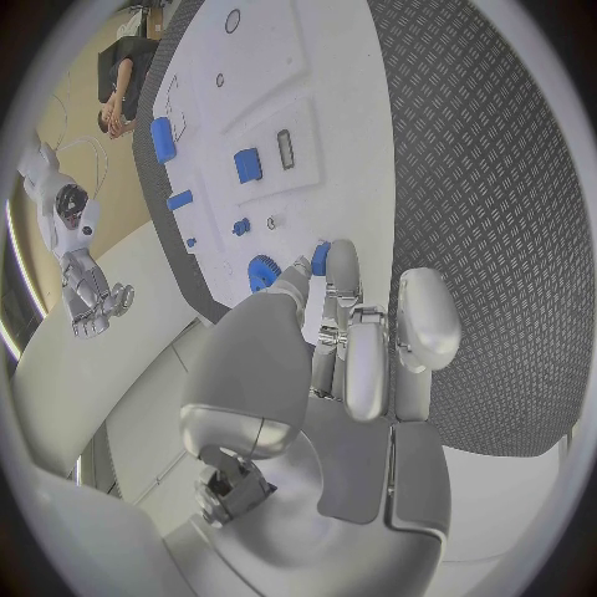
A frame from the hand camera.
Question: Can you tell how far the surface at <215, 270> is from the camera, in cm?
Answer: It's about 27.8 centimetres away.

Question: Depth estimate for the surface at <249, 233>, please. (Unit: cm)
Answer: 18.5 centimetres from the camera.

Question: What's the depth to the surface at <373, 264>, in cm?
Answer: Maybe 12.8 centimetres.

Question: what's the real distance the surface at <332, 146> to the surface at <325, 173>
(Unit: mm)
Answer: Straight line: 17 millimetres.

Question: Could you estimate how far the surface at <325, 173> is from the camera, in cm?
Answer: It's 11.1 centimetres away.

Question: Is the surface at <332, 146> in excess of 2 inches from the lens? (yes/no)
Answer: Yes

